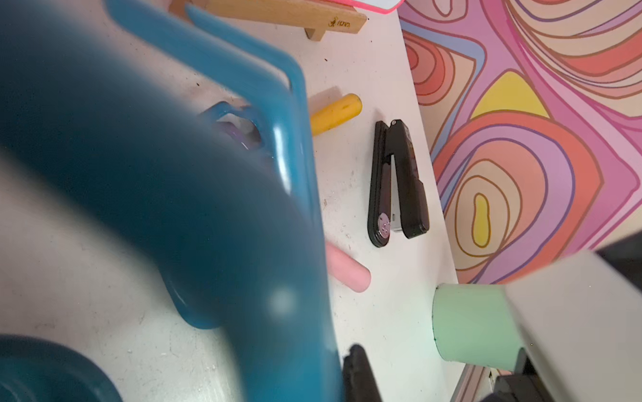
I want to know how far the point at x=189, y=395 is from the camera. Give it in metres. Estimated at 0.204 m.
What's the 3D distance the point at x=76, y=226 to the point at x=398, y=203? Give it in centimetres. Close to 30.1 cm.
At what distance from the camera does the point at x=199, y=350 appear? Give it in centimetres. Approximately 21.2 cm.
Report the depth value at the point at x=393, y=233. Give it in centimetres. It's 42.8 cm away.
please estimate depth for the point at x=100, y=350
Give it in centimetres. Roughly 17.1 cm.
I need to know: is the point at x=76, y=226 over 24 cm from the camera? No.
